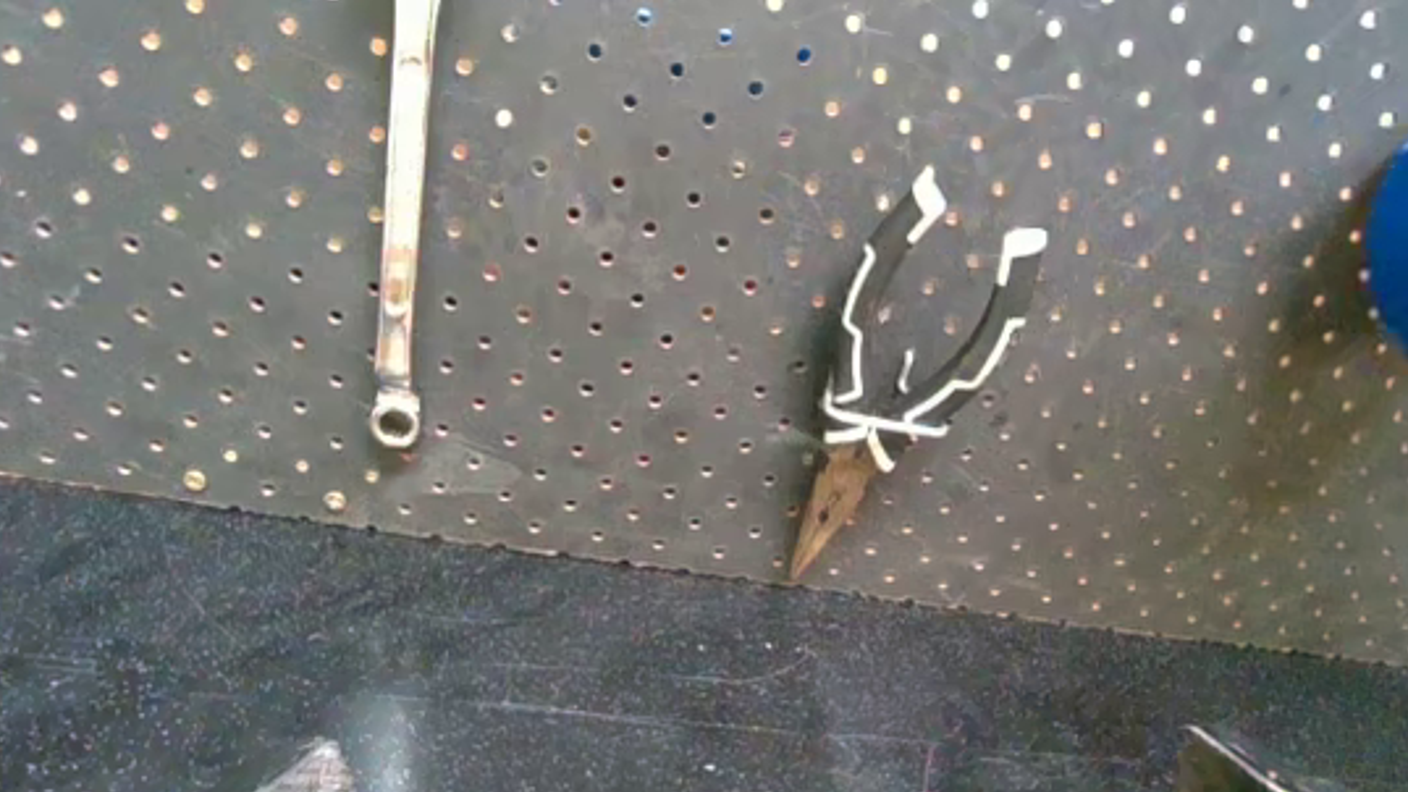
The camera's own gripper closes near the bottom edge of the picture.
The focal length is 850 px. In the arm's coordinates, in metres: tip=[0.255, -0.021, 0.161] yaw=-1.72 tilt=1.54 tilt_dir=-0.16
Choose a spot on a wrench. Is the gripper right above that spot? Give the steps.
Wrench: at (394, 420)
Spot straight below the gripper: below the image
Offset right in the image ≈ -0.130 m
Offset up in the image ≈ 0.226 m
Image right, in the arm's axes = (cos(yaw), sin(yaw)) = (cos(-1.72), sin(-1.72)) = (-0.149, -0.989)
Image up, in the arm's axes = (-sin(yaw), cos(yaw)) = (0.989, -0.149)
Move = offset right × image right + offset up × image up = -0.130 × (-0.149, -0.989) + 0.226 × (0.989, -0.149) = (0.243, 0.095) m
New position = tip + move = (0.255, -0.021) + (0.243, 0.095) = (0.498, 0.074) m
Length of the move = √(0.243² + 0.095²) = 0.261 m
Lined up (within 0.02 m)? 0.261 ≥ 0.02, so no
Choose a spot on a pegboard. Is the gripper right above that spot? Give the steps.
Pegboard: at (1210, 478)
Spot straight below the gripper: below the image
Offset right in the image ≈ 0.213 m
Offset up in the image ≈ 0.273 m
Image right, in the arm's axes = (cos(yaw), sin(yaw)) = (cos(-1.72), sin(-1.72)) = (-0.149, -0.989)
Image up, in the arm's axes = (-sin(yaw), cos(yaw)) = (0.989, -0.149)
Move = offset right × image right + offset up × image up = 0.213 × (-0.149, -0.989) + 0.273 × (0.989, -0.149) = (0.238, -0.251) m
New position = tip + move = (0.255, -0.021) + (0.238, -0.251) = (0.493, -0.272) m
Length of the move = √(0.238² + (-0.251)²) = 0.346 m
Lined up (within 0.02 m)? 0.346 ≥ 0.02, so no
